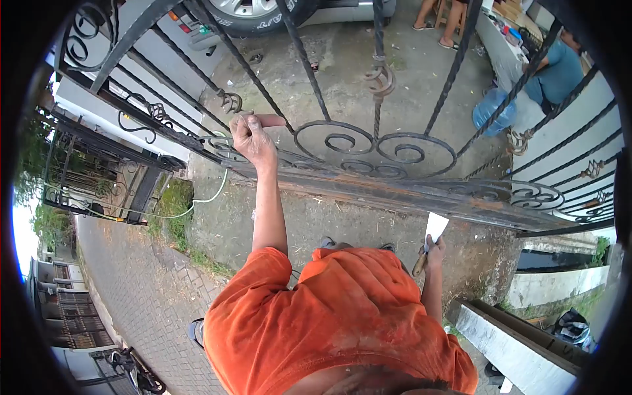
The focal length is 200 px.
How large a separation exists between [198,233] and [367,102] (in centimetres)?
201.2

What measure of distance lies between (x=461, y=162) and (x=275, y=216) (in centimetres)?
136.4

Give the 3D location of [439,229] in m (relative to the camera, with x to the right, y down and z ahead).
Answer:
(0.365, 0.098, 0.553)

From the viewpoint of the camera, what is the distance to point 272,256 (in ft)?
1.19

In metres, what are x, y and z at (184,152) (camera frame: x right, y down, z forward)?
(-1.533, -0.504, 1.817)

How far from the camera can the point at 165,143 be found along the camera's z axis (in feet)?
6.72

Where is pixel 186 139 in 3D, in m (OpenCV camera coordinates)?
(-0.575, -0.245, 0.687)

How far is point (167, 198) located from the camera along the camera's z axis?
7.033ft

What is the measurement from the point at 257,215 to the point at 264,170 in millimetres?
97

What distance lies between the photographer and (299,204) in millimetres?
1536

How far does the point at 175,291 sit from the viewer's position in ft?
5.84

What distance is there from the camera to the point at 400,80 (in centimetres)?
130.8

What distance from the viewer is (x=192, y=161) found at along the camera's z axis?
182.0cm

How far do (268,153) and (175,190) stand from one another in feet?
8.16

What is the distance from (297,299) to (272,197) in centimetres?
21.3

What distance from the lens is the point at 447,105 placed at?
1220mm

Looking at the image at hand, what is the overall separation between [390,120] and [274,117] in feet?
3.93

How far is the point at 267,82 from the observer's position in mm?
1596
